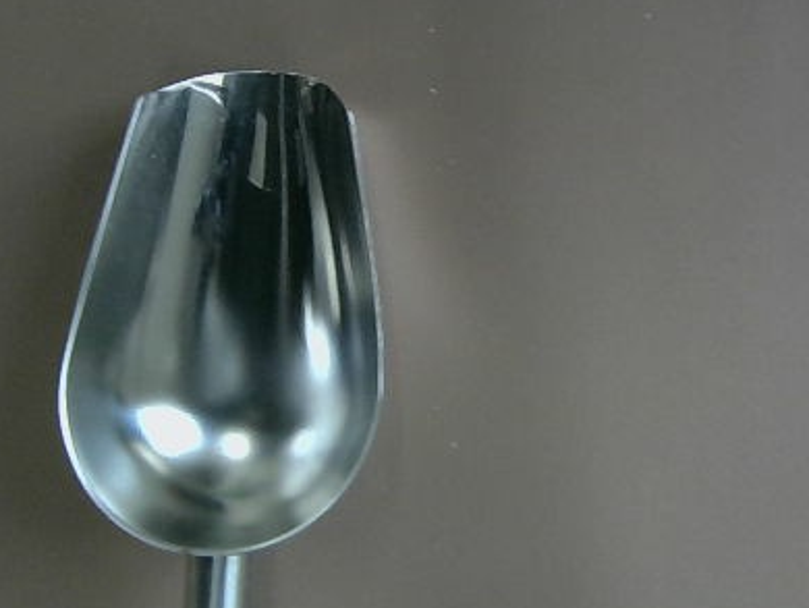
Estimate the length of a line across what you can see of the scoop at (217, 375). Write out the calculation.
Actual size ≈ 10.0 cm
Opposite edges: (66, 340), (377, 413)
Apparent size = sqrt((377 - 66)^2 + (413 - 340)^2) = 319 px
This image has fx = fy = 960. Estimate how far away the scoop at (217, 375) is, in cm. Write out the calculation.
Distance = focal length * actual size / apparent size = 960 * 10.0 / 319 = 30.1 cm
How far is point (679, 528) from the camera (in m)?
0.320
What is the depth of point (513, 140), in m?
0.317
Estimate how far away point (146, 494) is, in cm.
30.0
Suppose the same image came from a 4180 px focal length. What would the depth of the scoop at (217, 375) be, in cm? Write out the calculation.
Distance = focal length * actual size / apparent size = 4180 * 10.0 / 319 = 131.0 cm
